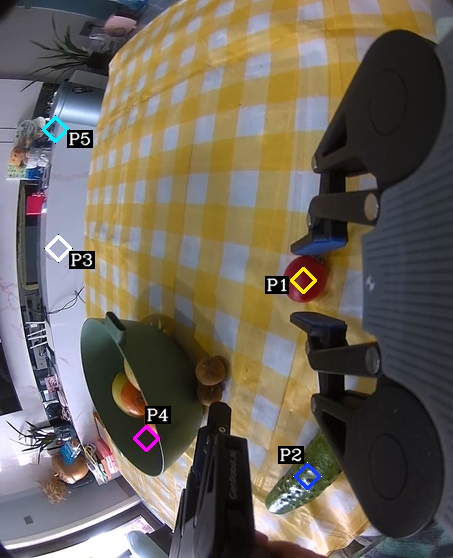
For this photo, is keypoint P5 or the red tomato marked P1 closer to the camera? The red tomato marked P1.
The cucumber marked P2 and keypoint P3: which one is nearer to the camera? The cucumber marked P2.
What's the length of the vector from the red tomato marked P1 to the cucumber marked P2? 5.8 inches.
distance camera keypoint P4 11.5 inches.
